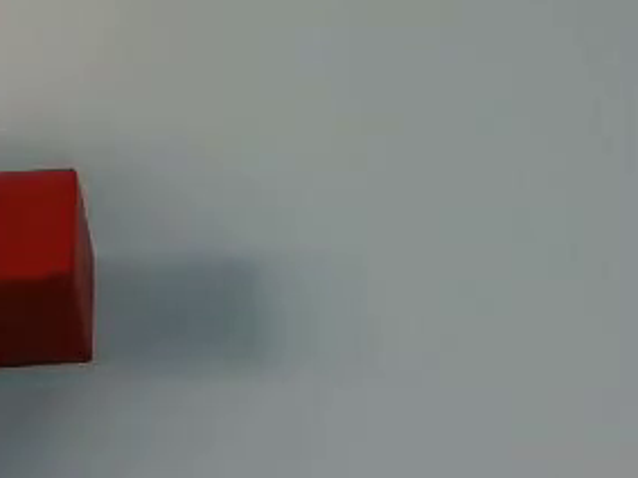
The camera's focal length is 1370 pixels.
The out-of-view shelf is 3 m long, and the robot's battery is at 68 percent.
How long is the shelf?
3 m
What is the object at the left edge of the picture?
It is a red block, partly cut off by the edge of the picture.
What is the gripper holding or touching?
No gripper fingers are visible in the picture, so nothing can be seen being held or touched.
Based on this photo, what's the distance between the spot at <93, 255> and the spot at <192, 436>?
About 93 mm.
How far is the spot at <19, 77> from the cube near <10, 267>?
About 164 mm.
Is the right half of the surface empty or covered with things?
Empty
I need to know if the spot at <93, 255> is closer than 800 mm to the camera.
Yes.
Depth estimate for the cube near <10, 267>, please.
About 447 mm.
